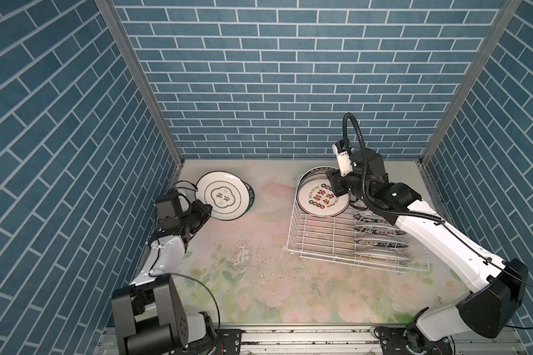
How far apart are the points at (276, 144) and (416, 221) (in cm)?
80.9
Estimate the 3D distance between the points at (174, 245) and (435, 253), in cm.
55.0
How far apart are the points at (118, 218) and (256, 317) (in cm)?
54.3
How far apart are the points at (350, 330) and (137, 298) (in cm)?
61.1
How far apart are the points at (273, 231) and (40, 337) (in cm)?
66.4
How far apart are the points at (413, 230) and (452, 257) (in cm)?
7.8
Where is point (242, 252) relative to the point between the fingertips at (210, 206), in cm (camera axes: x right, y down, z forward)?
10.1, 16.9, 4.3
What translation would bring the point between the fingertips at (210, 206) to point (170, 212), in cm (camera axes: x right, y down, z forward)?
-3.4, -0.6, -22.0
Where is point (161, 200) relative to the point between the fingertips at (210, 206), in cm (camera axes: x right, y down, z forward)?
-5.6, -3.6, -22.5
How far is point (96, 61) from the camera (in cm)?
74.4
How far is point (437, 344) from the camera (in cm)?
74.8
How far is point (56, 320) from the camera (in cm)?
61.2
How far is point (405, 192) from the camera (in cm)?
54.6
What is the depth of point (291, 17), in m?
0.798
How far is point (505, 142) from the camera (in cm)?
80.0
